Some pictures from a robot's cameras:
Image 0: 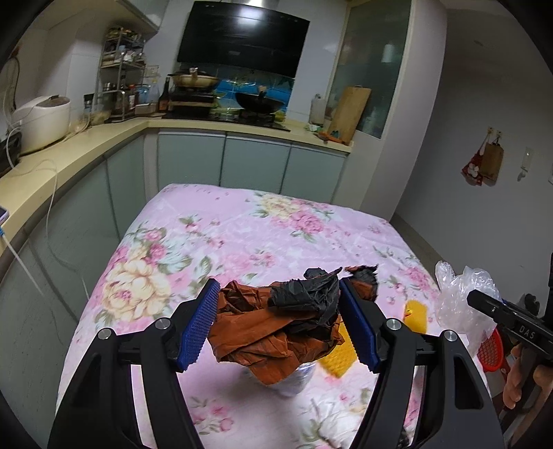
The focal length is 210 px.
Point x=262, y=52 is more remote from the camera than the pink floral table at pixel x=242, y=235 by 696 millimetres.
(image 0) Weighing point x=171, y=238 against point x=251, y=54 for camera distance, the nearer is point x=171, y=238.
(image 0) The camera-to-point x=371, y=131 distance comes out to 1033 millimetres.
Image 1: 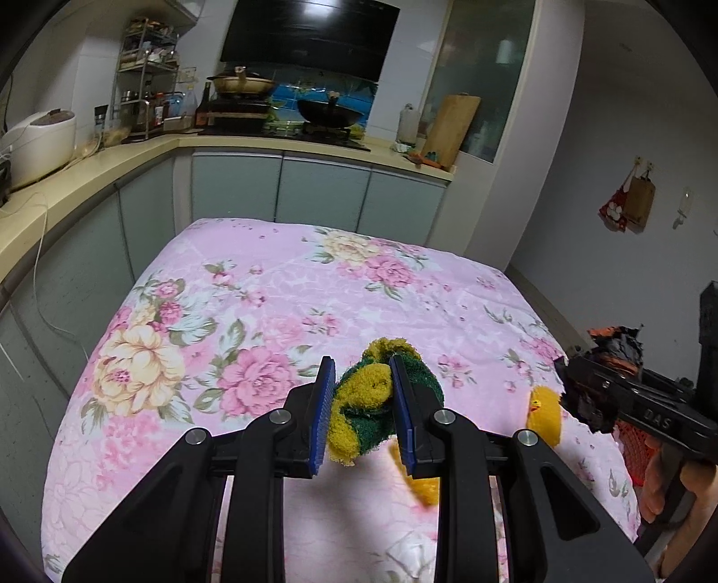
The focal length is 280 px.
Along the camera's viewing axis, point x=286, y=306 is 318 millimetres out.
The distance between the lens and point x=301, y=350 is 274 millimetres.
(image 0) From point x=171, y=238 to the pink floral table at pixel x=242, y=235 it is 130 millimetres.
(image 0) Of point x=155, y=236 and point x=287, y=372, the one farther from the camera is point x=155, y=236.
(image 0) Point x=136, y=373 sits 151 millimetres from the camera.
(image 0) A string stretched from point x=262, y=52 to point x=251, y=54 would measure 78 millimetres.
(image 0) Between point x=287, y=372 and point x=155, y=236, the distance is 323 millimetres.
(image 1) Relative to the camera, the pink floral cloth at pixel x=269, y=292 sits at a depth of 328 millimetres.
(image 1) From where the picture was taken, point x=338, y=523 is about 148 millimetres away.
